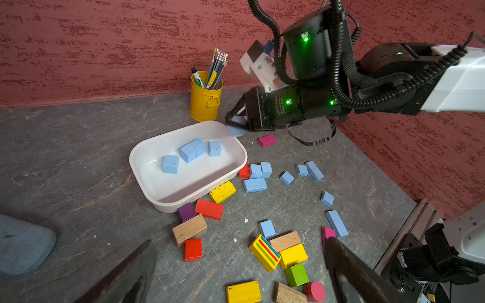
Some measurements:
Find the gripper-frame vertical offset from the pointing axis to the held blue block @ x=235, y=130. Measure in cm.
Down by 3.4 cm
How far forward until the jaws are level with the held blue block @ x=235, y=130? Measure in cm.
25.9 cm
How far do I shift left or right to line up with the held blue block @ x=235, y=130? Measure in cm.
Left by 0.9 cm
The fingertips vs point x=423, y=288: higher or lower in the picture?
Higher
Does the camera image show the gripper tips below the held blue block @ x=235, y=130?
Yes
